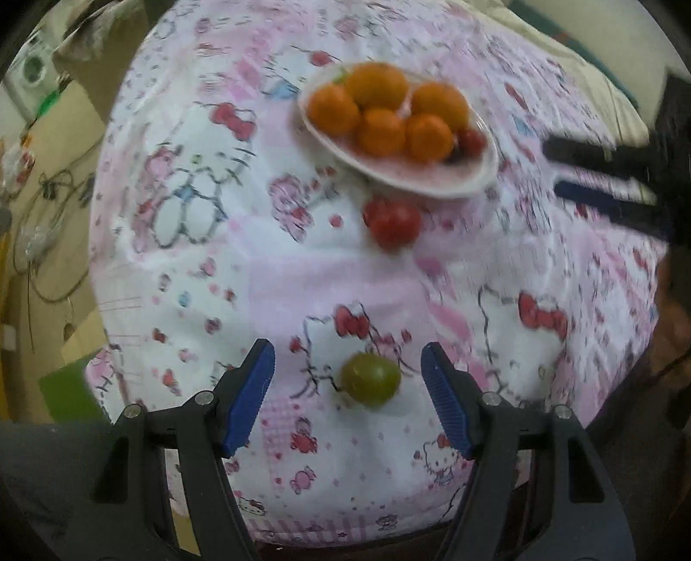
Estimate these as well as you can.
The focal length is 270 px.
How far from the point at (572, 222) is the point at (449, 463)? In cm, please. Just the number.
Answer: 30.6
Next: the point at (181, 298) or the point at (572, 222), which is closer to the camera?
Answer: point at (181, 298)
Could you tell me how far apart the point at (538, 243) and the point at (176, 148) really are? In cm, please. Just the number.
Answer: 33.0
